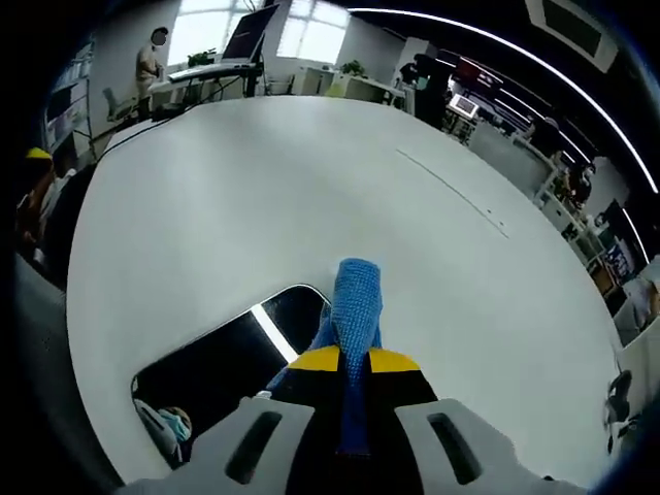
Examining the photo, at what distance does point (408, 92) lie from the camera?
1518 millimetres

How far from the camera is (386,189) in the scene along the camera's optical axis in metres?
0.283

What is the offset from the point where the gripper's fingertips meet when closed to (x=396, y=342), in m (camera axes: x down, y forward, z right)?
(0.011, 0.016, 0.028)

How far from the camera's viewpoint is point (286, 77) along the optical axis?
3.544 metres

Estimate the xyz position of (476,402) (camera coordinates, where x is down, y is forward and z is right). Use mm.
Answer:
(124, 119, 110)

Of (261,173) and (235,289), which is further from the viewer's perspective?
(261,173)

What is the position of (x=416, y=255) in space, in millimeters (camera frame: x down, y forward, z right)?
(4, 211, 75)

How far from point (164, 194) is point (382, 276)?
0.246m

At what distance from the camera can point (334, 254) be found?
0.184 meters

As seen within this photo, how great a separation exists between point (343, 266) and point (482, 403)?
16.5 cm

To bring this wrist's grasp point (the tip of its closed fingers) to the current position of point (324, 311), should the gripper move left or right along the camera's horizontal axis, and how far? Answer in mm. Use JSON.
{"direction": "left", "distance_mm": 23}

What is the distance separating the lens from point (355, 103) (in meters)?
0.719

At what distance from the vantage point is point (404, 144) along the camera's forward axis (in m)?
0.469

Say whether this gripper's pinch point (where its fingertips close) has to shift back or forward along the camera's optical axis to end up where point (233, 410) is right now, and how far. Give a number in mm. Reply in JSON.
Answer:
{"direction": "back", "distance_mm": 43}

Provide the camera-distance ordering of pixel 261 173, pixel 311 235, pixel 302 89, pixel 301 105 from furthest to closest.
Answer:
pixel 302 89 → pixel 301 105 → pixel 261 173 → pixel 311 235

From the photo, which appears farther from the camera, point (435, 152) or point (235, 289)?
point (435, 152)

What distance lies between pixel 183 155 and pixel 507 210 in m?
0.671

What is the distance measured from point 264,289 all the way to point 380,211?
0.155 meters

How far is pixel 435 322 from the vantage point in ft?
0.538

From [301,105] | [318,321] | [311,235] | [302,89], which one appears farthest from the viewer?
[302,89]

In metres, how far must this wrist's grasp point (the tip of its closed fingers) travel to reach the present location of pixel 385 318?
0.035

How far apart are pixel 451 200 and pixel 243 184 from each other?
315mm

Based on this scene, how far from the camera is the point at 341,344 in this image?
0.102m

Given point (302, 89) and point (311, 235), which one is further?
point (302, 89)

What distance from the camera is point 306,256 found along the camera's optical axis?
0.575ft

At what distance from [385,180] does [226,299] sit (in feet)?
0.847

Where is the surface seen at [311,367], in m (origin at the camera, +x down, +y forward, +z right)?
(0.048, 0.080, -0.012)
